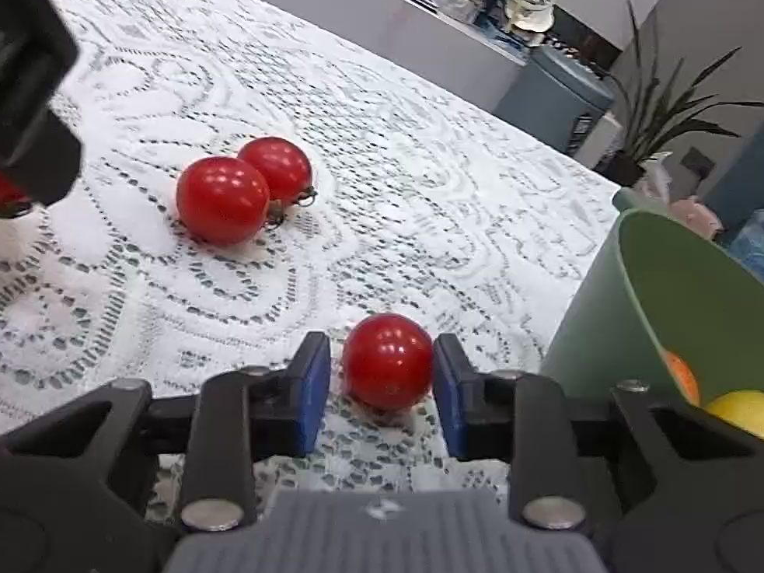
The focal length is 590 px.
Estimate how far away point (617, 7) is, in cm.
176.5
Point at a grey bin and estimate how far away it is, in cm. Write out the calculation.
Position in the image: (559, 97)
Opposite edges: (518, 76), (594, 124)
Size in pixels = √((594 - 518)² + (124 - 76)²) = 90 px
Actual size ≈ 23.2 cm
Distance = focal length × actual size / size in pixels = 590 × 23.2 / 90 = 152.1 cm
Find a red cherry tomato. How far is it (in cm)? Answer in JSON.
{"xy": [386, 357], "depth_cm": 15.1}
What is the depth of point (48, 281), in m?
0.147
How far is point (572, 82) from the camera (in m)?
1.371
